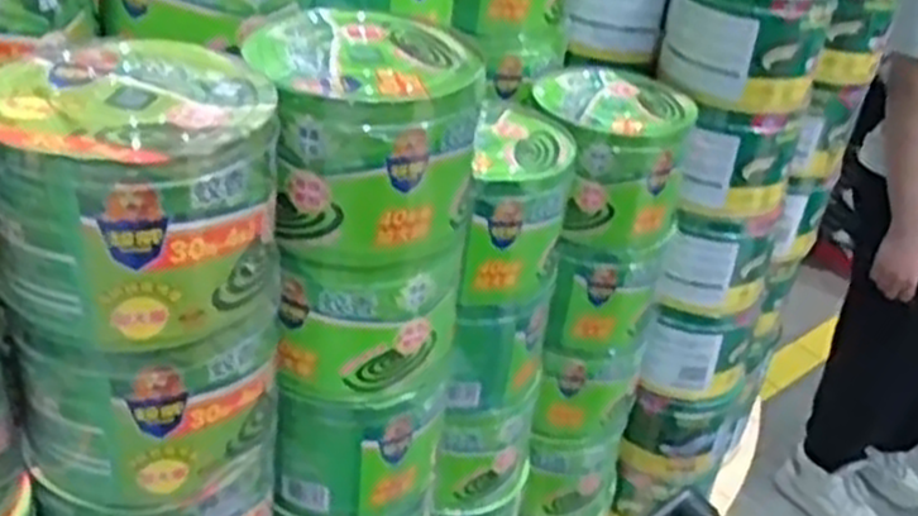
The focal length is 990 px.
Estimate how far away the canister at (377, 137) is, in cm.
57.0
